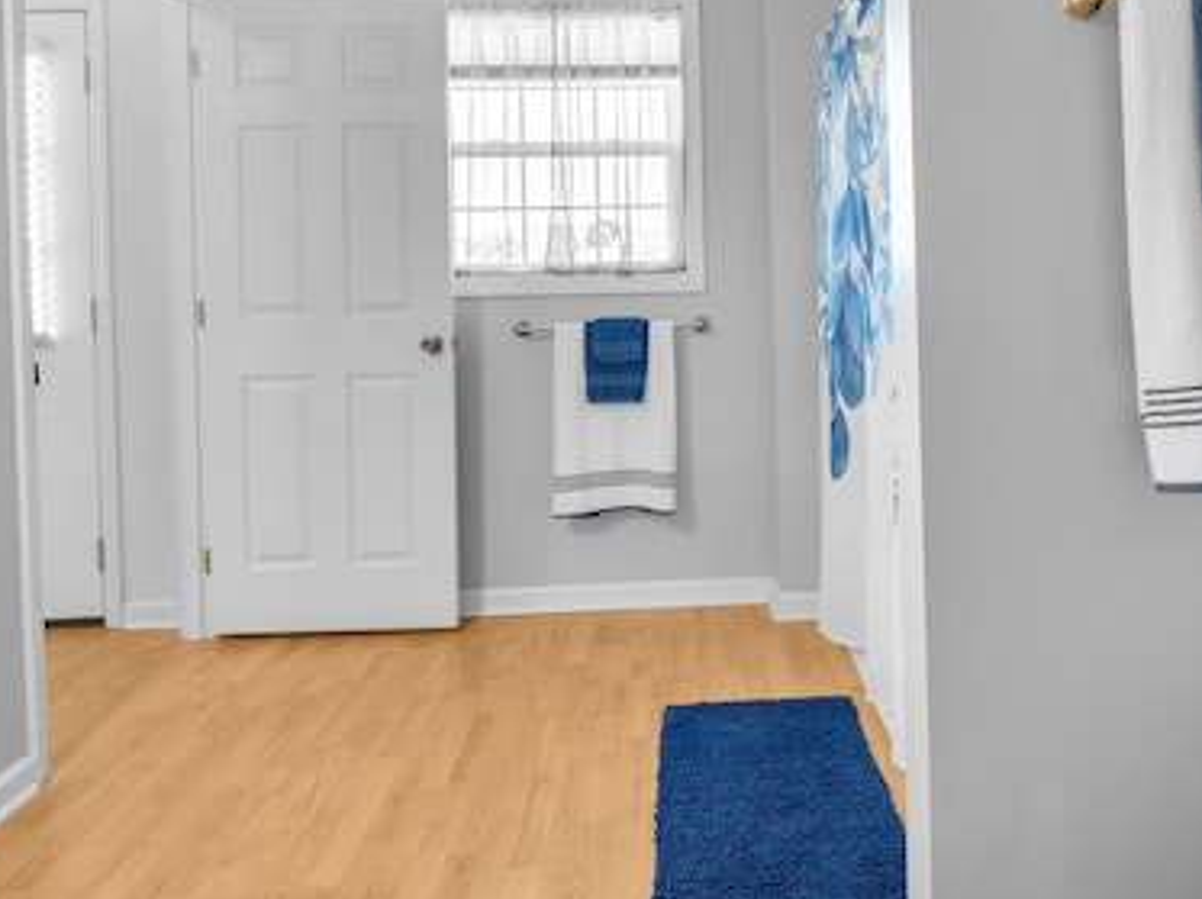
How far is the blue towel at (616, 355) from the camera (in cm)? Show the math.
Edge pixels: (616, 316), (616, 404)
Actual span ≈ 27.7 cm
Span in pixels = 404 - 316 = 88 px
Focal length ≈ 1120 px
Depth = focal length · actual span / span in pixels = 1120 · 27.7 / 88 = 352.5 cm
